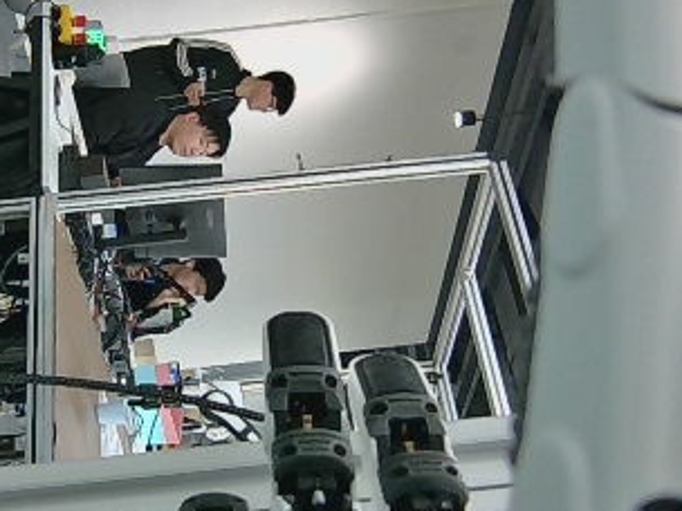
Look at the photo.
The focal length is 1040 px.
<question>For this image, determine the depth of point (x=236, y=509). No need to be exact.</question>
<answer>216 mm.</answer>
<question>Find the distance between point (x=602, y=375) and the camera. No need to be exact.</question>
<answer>81 mm.</answer>
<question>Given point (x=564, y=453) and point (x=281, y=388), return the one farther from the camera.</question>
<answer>Point (x=281, y=388).</answer>
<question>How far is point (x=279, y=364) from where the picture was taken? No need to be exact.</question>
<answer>244 mm.</answer>
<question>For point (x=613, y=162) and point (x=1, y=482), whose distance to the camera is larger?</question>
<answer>Point (x=1, y=482).</answer>
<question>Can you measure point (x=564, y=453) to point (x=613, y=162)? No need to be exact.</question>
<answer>23 mm.</answer>
